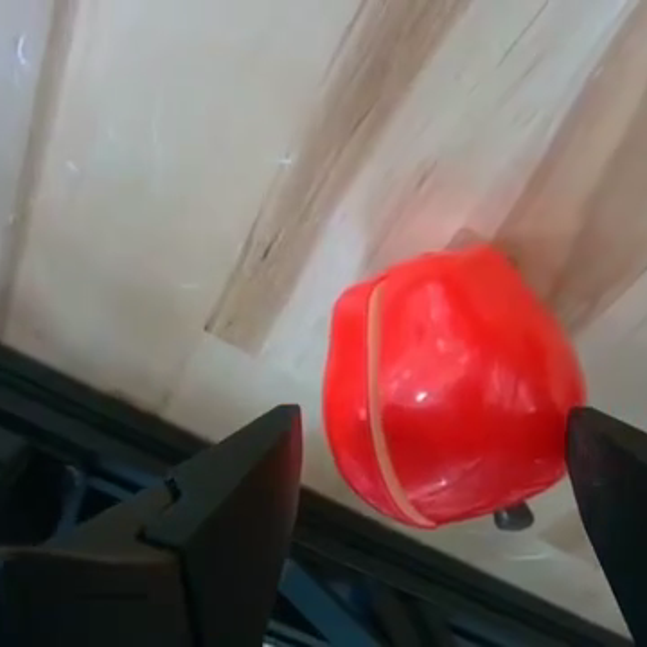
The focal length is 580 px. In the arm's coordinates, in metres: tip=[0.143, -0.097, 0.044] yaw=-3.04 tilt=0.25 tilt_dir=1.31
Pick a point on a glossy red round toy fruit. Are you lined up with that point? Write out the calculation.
Glossy red round toy fruit: at (455, 385)
Where the gripper would land: (436, 405)
Gap right in the image: about 0.003 m
Gap up in the image: about 0.004 m
Image right, in the arm's axes = (cos(yaw), sin(yaw)) = (cos(-3.04), sin(-3.04)) = (-0.995, -0.101)
Image up, in the arm's axes = (-sin(yaw), cos(yaw)) = (0.101, -0.995)
Move = gap right * image right + gap up * image up = 0.003 * (-0.995, -0.101) + 0.004 * (0.101, -0.995) = (-0.003, -0.004) m
Target = tip + move = (0.143, -0.097) + (-0.003, -0.004) = (0.140, -0.101) m
Length of the move = sqrt((-0.003)^2 + (-0.004)^2) = 0.005 m
Lined up (within 0.02 m)? 0.005 < 0.02, so yes
